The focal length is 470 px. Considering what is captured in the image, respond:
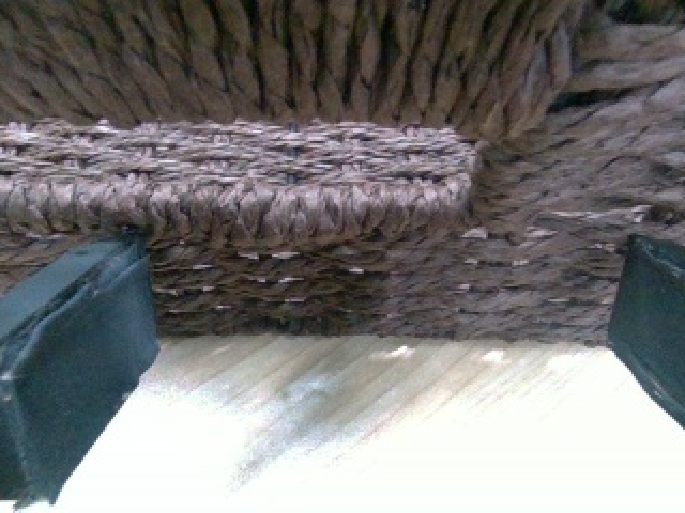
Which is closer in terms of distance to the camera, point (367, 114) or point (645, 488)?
point (367, 114)

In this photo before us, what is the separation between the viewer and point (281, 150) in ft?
0.594

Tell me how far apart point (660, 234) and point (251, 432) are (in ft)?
0.357

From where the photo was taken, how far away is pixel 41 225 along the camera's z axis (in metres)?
0.083

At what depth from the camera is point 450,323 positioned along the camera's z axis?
0.133 m

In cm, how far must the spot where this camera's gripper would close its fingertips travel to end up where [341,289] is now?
2.2

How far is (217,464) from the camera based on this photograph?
0.125m

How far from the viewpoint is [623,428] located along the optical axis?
128 mm

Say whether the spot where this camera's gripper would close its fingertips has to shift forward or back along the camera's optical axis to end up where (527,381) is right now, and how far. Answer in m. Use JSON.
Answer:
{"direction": "forward", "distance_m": 0.027}

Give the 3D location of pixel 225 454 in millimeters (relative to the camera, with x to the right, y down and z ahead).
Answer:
(-31, 54, 126)

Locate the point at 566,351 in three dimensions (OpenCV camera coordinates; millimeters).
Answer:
(68, 29, 139)

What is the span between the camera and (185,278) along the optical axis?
4.56 inches

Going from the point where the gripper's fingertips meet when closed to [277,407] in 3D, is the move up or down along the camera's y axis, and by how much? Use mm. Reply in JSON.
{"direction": "down", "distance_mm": 47}

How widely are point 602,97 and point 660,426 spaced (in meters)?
0.116

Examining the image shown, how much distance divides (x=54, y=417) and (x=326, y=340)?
86mm

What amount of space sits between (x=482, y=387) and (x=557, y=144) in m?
0.091

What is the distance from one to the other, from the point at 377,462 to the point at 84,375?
8.3 centimetres

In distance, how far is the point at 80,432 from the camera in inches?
2.66

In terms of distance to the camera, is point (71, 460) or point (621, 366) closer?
point (71, 460)

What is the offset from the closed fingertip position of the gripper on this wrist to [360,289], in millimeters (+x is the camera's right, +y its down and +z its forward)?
(-2, 13, 14)

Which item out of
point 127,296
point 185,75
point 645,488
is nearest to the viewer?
point 185,75

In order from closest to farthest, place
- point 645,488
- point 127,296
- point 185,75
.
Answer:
point 185,75, point 127,296, point 645,488

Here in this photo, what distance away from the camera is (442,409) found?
13.1 centimetres

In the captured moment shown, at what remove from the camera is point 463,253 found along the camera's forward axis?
11.1cm

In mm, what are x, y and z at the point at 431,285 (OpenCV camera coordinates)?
(23, 8, 121)

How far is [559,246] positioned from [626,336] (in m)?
0.021

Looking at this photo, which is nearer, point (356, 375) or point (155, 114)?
point (155, 114)
